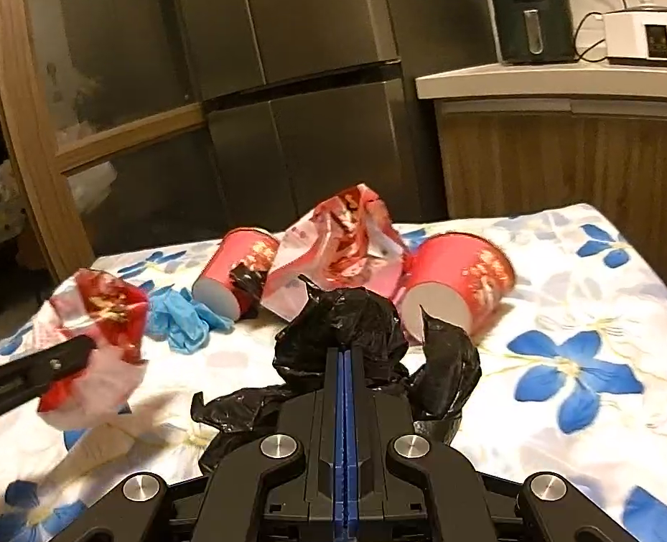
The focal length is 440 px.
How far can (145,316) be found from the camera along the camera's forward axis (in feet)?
0.84

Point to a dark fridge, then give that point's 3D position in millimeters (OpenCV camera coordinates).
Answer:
(291, 11), at (-100, -595, 875)

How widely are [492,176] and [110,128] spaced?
43.18 inches

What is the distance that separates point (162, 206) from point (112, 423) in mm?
1198

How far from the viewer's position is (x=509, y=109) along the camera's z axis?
812 millimetres

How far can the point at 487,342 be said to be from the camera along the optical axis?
29.3cm

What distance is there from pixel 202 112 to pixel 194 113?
2.9cm

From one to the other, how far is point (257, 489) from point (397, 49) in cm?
93.7

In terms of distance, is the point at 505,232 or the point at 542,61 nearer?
the point at 505,232

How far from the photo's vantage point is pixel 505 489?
0.251 ft

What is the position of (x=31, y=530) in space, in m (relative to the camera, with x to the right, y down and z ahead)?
(-0.189, 0.165, 0.188)

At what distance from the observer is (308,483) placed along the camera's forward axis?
0.257 ft

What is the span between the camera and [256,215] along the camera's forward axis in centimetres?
132.7

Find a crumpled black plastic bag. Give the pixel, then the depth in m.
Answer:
(339, 319), 0.132 m

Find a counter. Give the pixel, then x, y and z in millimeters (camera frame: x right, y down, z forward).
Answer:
(635,82), at (549, -337, 601)

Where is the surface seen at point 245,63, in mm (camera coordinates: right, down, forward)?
(-236, -549, 1054)

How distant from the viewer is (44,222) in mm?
1015

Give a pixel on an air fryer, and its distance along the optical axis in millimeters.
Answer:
(530, 11), 882 millimeters

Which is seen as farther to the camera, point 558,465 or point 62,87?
point 62,87

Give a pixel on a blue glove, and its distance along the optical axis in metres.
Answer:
(182, 319), 0.360 metres

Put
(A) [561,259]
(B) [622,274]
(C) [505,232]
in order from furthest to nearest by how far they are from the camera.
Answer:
(C) [505,232] > (A) [561,259] > (B) [622,274]

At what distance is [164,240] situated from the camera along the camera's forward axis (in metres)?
1.40
